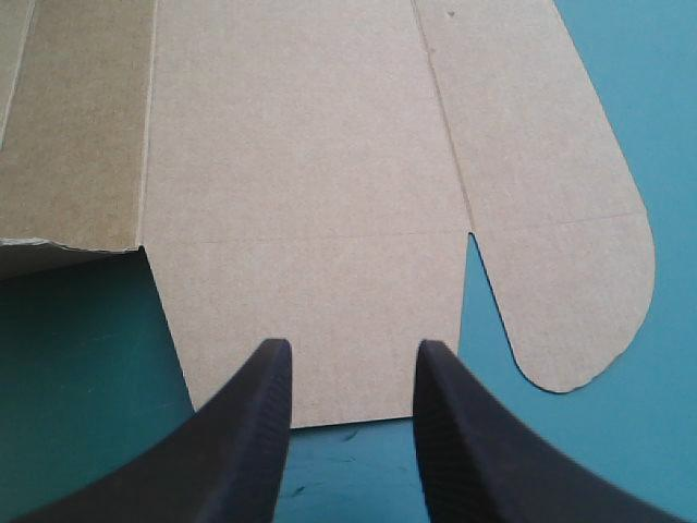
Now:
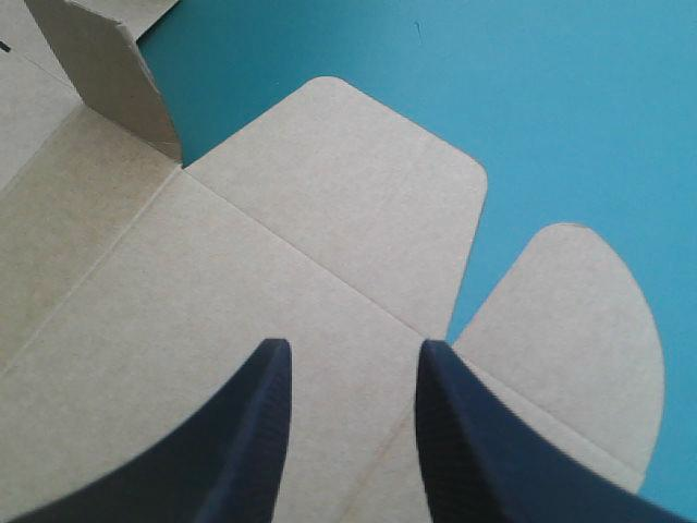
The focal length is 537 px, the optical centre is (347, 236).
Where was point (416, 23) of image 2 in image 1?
out of view
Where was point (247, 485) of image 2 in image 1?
on the gripper
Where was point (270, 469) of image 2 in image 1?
on the gripper
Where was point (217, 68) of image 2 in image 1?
out of view
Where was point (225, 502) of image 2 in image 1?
on the gripper
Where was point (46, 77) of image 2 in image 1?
out of view
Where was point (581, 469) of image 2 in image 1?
on the gripper
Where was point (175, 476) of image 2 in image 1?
on the gripper
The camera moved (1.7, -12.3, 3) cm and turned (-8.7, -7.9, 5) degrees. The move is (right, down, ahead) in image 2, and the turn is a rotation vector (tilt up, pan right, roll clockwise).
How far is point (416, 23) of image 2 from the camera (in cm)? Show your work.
Match in image 1: out of view, so can't triangulate
Estimated depth: about 34.8 cm
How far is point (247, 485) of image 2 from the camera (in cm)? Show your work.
Match in image 1: it moves with the camera, so can't triangulate
Estimated depth: about 7.7 cm
